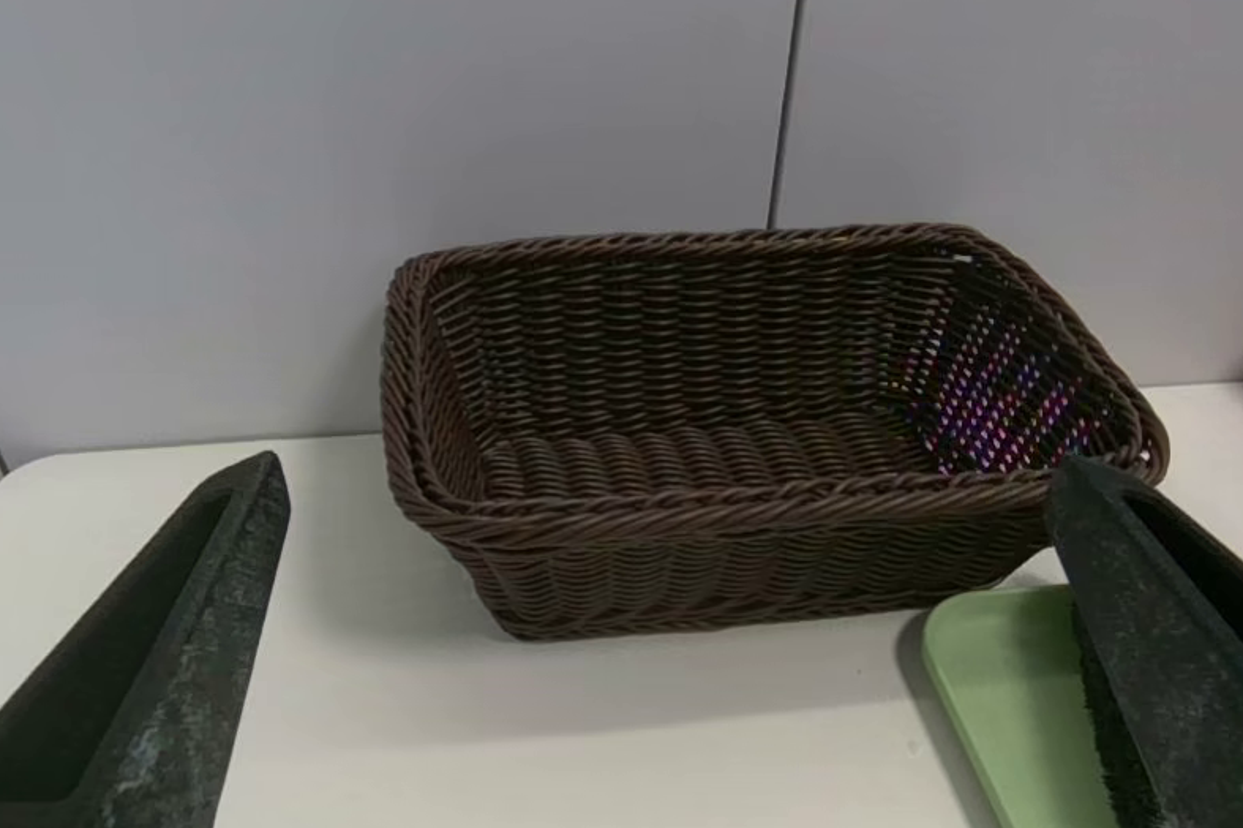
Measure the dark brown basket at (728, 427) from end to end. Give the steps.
Actual span: about 29.5 cm
Edge pixels: (386, 449), (1143, 399)
Span in the image = sqrt((1143 - 386)^2 + (449 - 399)^2) = 759 px
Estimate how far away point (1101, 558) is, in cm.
10.8
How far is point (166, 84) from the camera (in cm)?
42.5
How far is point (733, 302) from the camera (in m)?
0.508
